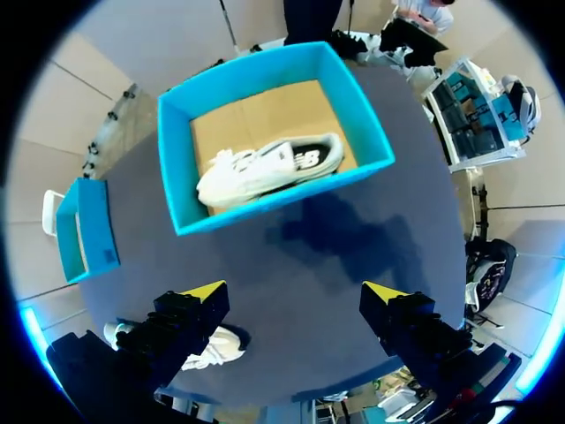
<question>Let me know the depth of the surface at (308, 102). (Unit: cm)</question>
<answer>39.3 cm</answer>
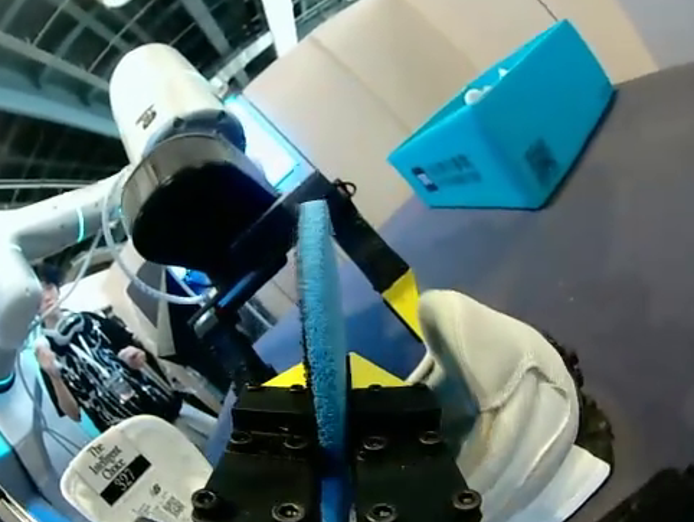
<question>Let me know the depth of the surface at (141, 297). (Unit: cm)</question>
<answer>215.2 cm</answer>
